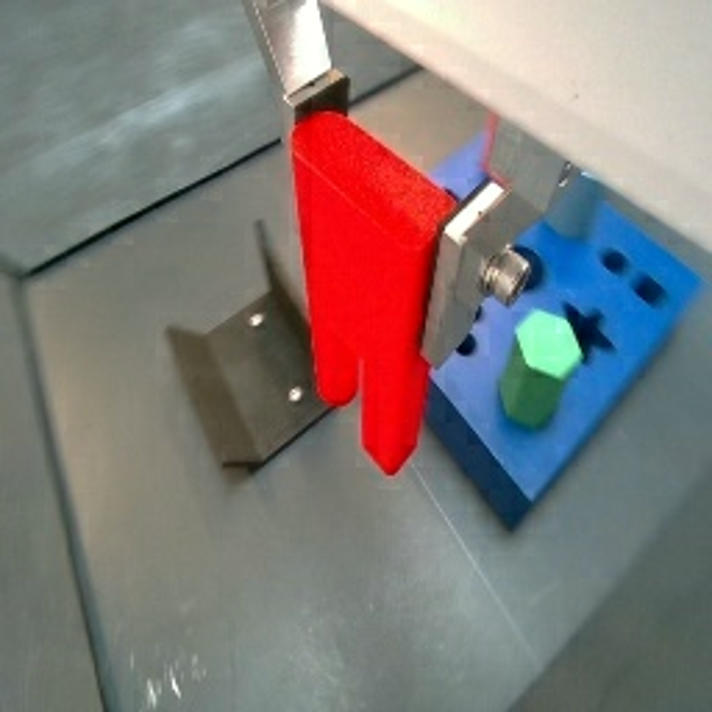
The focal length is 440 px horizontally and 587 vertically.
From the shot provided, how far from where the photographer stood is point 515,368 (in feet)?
0.957

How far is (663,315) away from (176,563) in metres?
0.411

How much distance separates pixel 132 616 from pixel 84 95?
410 mm

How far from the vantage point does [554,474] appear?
29.7 cm

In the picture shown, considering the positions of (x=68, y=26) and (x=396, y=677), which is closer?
(x=396, y=677)

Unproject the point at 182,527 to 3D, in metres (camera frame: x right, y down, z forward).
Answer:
(-0.130, 0.099, 0.340)

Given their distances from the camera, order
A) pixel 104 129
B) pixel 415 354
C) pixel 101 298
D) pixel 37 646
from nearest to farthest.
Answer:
pixel 415 354 < pixel 37 646 < pixel 101 298 < pixel 104 129

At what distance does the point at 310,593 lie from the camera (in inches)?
12.39

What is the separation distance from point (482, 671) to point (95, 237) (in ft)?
1.620

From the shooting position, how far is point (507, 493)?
308mm

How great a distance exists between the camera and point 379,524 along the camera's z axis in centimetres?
33.5

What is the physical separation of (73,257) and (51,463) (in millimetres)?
193

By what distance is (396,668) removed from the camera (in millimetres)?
291

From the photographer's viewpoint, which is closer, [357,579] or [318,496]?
[357,579]

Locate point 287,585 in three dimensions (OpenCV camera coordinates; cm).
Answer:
(-4.4, 12.5, 31.8)

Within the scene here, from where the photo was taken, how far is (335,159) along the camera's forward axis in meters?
0.123

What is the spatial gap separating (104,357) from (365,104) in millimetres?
398

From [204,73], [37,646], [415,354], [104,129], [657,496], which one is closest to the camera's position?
[415,354]

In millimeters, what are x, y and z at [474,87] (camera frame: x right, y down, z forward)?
(22, -35, 75)

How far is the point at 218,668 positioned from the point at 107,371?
233mm

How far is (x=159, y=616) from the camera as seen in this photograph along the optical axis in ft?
1.024

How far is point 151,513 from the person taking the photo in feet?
1.133

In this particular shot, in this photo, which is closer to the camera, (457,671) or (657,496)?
(457,671)
